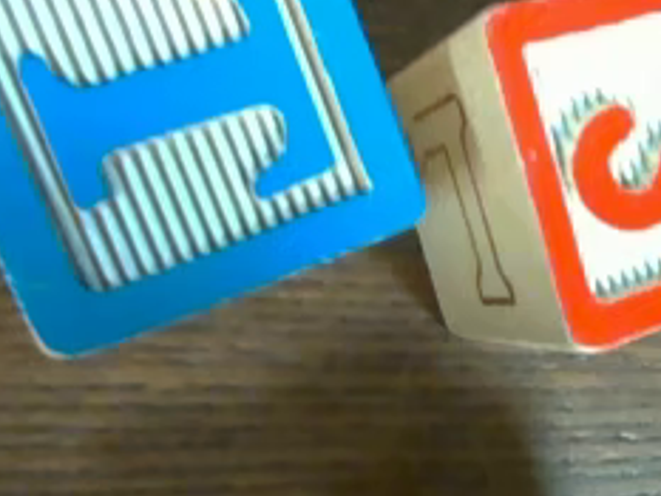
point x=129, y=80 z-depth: 7.0 cm
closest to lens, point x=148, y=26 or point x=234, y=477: Point x=148, y=26
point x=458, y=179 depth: 9.0 cm
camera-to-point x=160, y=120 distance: 7.0 cm
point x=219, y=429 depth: 10.0 cm
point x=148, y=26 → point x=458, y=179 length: 3.3 cm
